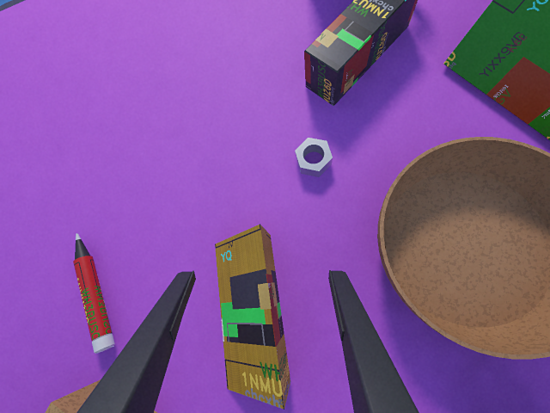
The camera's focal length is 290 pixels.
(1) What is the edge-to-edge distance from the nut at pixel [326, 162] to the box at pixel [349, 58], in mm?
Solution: 39
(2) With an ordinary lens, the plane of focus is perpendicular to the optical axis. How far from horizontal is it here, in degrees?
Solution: 16
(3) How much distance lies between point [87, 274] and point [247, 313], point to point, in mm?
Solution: 133
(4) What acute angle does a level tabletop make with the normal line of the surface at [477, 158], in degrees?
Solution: 17
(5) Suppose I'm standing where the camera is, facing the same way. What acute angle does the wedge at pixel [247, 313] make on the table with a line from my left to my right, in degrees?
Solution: 82
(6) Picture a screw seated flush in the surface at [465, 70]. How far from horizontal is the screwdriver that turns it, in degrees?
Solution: 31
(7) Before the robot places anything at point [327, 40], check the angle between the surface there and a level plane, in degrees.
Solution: 0
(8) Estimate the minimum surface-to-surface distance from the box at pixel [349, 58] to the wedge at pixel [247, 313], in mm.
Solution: 121
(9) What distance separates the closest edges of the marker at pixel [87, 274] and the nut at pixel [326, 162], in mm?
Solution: 182
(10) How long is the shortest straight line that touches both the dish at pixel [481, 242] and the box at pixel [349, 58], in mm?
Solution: 81
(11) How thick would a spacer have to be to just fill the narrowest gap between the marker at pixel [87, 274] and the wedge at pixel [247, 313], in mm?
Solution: 81
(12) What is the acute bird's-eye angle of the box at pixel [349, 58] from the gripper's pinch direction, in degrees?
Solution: 47
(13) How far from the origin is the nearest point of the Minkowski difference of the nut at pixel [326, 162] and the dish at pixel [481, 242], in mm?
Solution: 49
